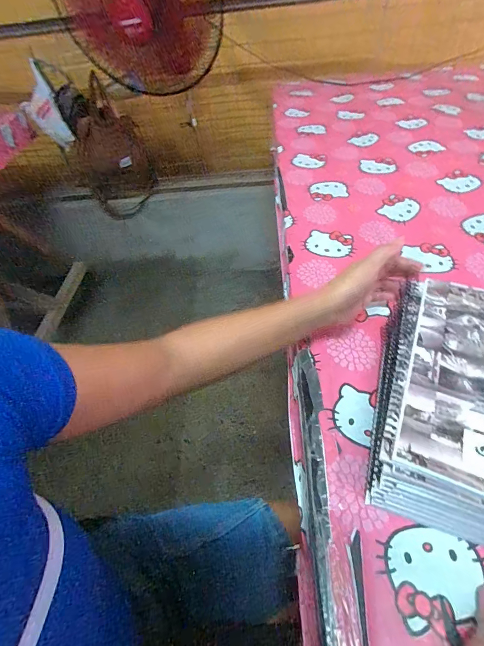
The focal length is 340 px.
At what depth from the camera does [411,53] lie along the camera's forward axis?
3.901 ft

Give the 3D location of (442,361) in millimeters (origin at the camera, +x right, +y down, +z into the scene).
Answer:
(168, 32, 281)

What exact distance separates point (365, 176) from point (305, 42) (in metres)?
0.826

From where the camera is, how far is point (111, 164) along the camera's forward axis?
151.4 centimetres

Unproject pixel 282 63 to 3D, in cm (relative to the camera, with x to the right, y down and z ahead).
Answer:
(15.6, -98.5, 127.6)

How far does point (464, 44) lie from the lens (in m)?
1.117

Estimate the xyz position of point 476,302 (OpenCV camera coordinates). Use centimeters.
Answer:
(22.2, -1.9, 31.8)

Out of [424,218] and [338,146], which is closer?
[424,218]

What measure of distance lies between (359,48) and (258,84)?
15.15 inches

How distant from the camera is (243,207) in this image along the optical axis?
156.6cm

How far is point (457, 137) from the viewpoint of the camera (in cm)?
81.1

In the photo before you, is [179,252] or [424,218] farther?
[179,252]

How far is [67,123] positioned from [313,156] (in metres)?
1.111

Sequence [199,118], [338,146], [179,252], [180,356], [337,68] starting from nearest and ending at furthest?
[180,356] → [338,146] → [337,68] → [199,118] → [179,252]

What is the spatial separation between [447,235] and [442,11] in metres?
1.028

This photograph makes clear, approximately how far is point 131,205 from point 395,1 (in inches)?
48.36

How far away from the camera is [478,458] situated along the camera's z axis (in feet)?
0.753

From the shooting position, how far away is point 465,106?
934 millimetres

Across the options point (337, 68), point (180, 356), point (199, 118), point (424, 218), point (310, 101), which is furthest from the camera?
point (199, 118)

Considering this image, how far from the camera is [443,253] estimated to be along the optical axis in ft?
1.783

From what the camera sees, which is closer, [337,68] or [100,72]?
[100,72]

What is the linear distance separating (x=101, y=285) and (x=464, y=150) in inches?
62.08

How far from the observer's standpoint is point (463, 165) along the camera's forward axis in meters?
0.714
